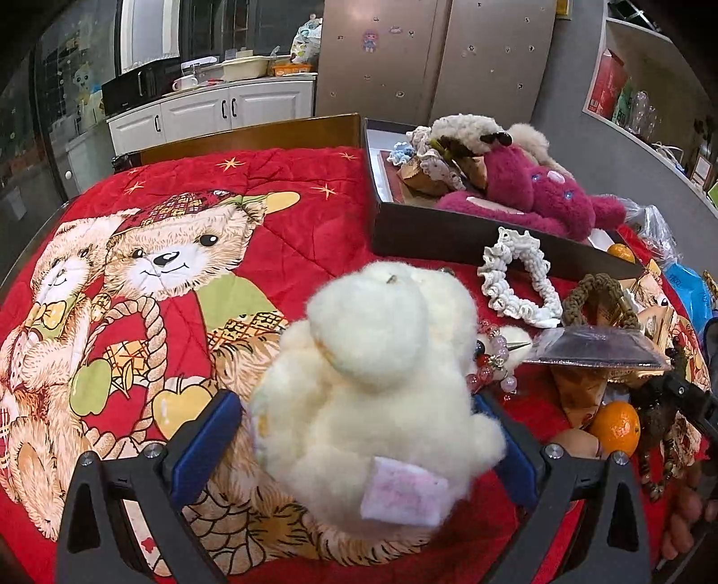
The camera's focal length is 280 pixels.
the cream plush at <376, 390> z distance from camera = 6.2 centimeters
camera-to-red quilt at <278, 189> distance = 22.1 centimeters
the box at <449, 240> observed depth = 16.2 centimeters
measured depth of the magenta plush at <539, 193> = 18.1 centimeters
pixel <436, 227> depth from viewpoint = 15.6 centimeters
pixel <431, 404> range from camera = 6.3 centimeters
